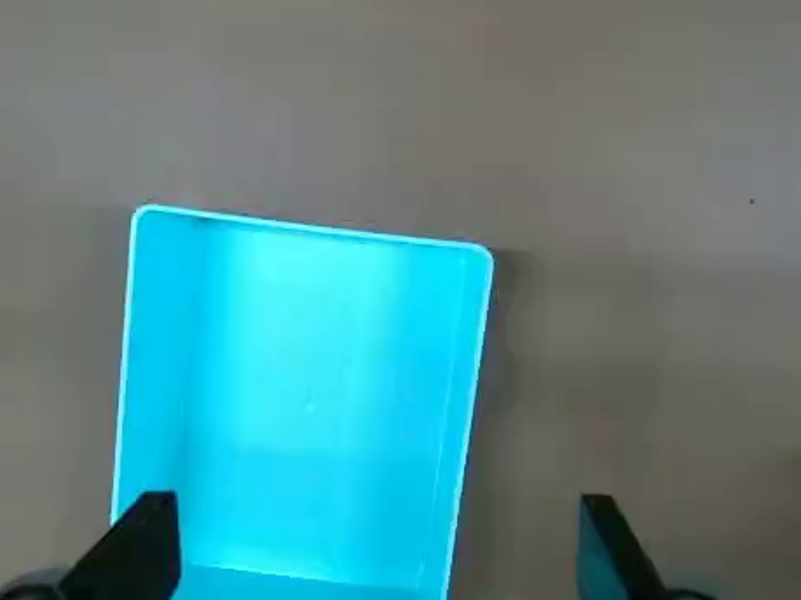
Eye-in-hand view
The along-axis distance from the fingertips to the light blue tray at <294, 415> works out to 40 centimetres.
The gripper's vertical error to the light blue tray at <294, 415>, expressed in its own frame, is 11 centimetres down.
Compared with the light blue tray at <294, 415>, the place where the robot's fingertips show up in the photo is lower.
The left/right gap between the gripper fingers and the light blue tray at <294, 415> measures 10 centimetres left.
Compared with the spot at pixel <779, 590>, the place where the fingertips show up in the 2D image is higher.
